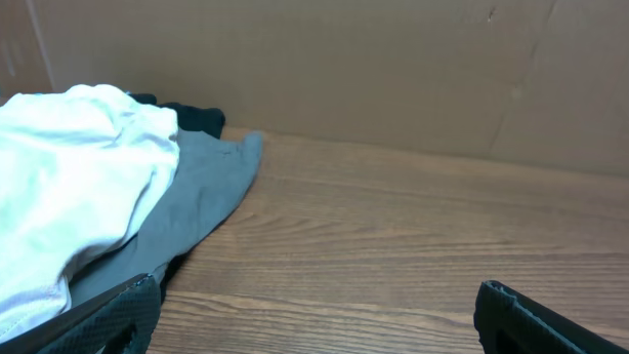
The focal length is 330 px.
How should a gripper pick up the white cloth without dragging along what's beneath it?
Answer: Pinch only the top layer of the white cloth and lift it gently straight up before moving it away.
How far away from the viewer does the point at (x=395, y=289) sit? (in cm) A rough figure will do.
Answer: Around 33 centimetres.
From the camera, how far is the point near (x=63, y=185)? (in cm) A rough figure will do.
Answer: Around 31 centimetres.
Is the point at (x=447, y=42) in front of the point near (x=196, y=195), as seen from the camera? (yes/no)
Answer: No.
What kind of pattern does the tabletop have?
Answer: The brown tabletop has a streaky wood-grain pattern.
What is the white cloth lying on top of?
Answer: The white cloth is lying on top of a gray piece of fabric.
